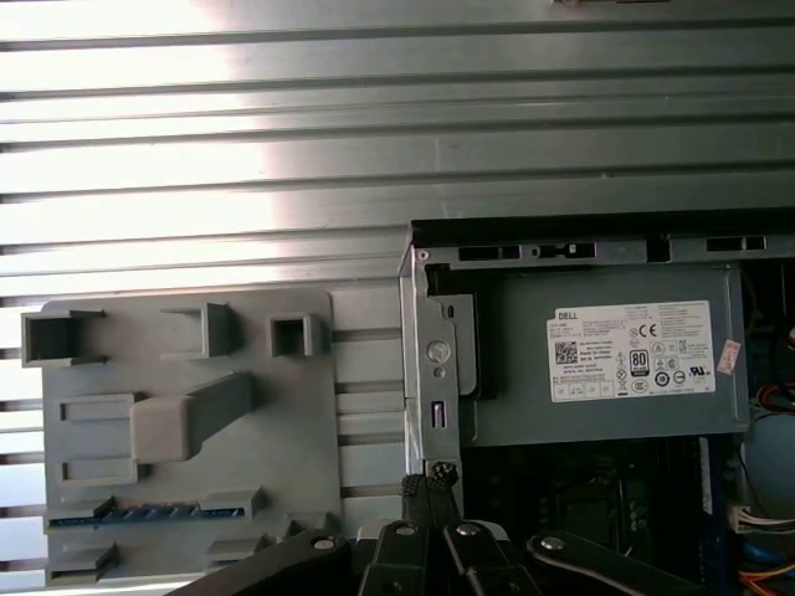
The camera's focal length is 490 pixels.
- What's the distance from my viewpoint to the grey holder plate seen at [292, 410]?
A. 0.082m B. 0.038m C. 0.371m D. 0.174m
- C. 0.371m
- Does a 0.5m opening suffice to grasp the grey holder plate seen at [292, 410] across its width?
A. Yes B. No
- A. Yes
